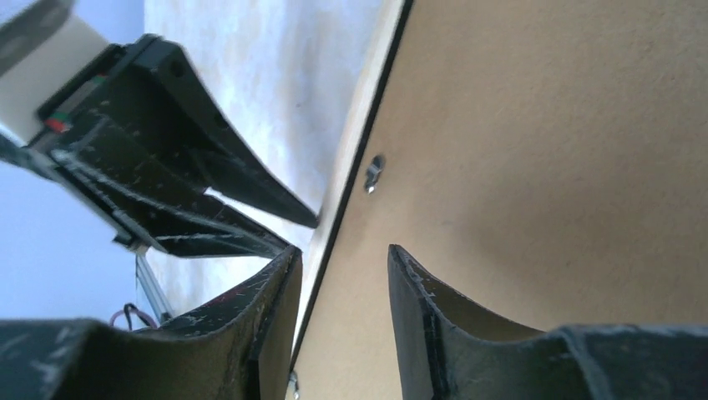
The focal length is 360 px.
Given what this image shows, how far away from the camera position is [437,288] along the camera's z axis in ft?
0.32

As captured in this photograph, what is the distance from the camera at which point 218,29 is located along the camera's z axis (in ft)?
1.20

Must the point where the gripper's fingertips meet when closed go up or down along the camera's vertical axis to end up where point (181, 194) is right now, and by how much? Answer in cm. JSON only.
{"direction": "up", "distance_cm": 2.4}

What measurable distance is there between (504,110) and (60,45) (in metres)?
0.19

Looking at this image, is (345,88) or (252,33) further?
(252,33)

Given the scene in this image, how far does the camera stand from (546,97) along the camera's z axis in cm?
14.2

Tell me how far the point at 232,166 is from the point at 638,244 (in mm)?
180

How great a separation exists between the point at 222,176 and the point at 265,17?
0.541ft

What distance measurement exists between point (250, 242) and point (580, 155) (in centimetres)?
16.6

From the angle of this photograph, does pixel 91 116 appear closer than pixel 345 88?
Yes

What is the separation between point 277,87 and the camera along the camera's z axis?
290mm

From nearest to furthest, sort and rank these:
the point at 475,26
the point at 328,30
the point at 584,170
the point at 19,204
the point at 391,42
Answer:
the point at 584,170
the point at 475,26
the point at 391,42
the point at 328,30
the point at 19,204

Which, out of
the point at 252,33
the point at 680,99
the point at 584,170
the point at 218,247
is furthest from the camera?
the point at 252,33

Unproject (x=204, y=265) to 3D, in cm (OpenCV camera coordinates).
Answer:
(-19.0, 8.0, 45.5)

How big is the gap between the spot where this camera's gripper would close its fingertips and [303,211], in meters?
0.07

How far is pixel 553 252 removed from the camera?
0.14 m

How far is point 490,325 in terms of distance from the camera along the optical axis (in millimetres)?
72

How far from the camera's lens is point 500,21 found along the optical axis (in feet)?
0.50

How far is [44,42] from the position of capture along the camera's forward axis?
14.2cm

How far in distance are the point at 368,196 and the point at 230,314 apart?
0.493 feet

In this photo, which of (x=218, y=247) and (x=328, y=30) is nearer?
(x=218, y=247)

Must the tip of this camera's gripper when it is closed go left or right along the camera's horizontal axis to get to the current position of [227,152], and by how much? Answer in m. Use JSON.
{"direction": "left", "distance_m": 0.061}

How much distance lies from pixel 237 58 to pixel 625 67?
30.8cm

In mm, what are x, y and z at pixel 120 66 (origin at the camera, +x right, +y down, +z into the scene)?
(-101, -59, 154)

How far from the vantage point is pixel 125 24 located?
58.5 cm

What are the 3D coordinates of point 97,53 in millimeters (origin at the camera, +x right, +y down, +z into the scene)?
(-114, -66, 158)

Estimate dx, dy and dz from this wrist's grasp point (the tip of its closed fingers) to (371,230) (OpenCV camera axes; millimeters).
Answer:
(15, -3, 72)
